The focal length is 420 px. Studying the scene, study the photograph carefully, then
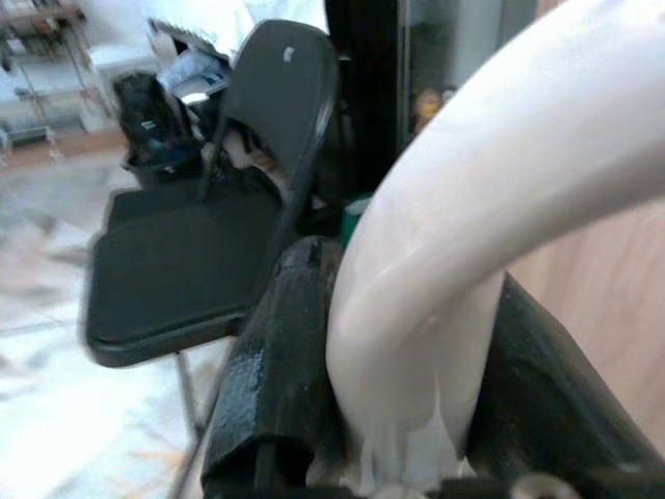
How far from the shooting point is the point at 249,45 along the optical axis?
0.723 m

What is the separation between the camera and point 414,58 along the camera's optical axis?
37.01 inches

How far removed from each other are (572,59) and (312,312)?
0.159 feet

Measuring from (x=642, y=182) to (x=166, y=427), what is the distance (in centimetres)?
99.1

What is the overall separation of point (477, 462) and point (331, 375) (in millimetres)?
25

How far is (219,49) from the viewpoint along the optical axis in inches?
37.22

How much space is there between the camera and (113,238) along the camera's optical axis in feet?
2.557

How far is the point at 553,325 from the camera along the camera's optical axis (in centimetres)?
6.5

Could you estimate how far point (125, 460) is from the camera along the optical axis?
0.828 meters

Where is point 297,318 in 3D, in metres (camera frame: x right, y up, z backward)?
(-0.005, -0.011, -0.064)

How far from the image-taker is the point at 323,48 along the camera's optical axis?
501mm

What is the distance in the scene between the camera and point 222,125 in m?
0.818

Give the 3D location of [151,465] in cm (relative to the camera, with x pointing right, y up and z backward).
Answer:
(-35.3, -43.0, -81.8)

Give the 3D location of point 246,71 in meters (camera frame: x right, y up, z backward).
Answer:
(-0.148, 0.297, -0.727)

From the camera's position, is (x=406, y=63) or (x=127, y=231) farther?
(x=406, y=63)

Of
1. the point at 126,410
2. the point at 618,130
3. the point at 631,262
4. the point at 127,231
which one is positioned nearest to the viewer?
the point at 618,130

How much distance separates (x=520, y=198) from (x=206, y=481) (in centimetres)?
5.6

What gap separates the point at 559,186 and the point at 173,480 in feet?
3.051

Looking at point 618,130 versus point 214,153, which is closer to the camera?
point 618,130

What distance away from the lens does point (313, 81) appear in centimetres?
51.8

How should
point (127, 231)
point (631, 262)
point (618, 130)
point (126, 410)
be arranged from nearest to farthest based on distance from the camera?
point (618, 130), point (631, 262), point (127, 231), point (126, 410)
